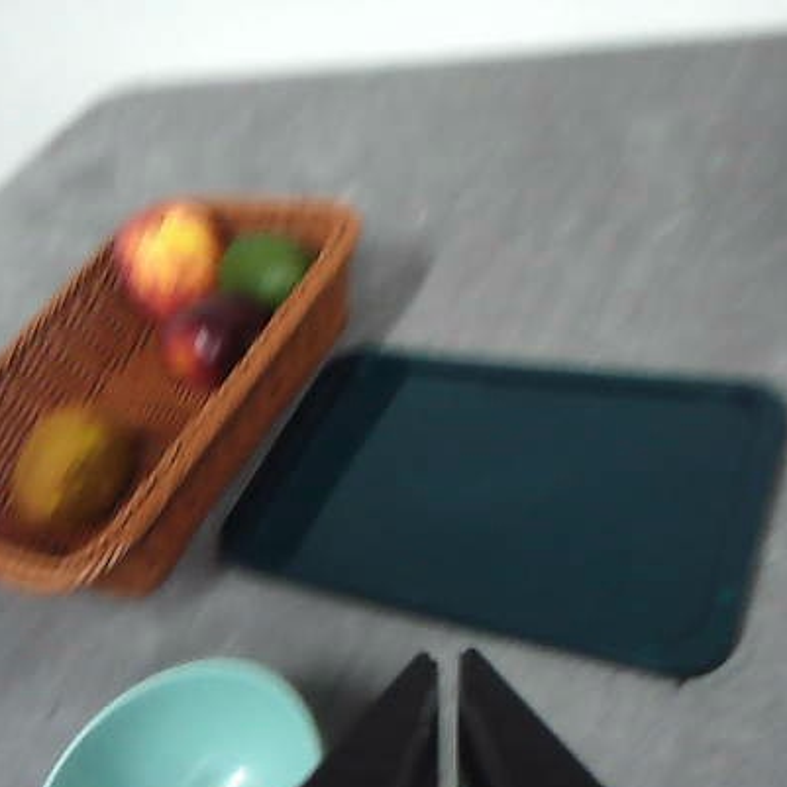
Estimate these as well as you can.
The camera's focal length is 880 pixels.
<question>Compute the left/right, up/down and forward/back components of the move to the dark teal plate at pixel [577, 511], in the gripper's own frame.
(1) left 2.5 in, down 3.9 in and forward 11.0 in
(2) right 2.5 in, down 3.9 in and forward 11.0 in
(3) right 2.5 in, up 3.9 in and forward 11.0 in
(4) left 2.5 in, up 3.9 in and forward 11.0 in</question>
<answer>(2)</answer>
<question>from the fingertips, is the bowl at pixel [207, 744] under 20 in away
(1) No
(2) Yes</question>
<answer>(2)</answer>
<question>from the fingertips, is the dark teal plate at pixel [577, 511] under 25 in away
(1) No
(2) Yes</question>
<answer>(2)</answer>
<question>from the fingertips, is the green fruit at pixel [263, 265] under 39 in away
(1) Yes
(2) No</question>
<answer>(1)</answer>
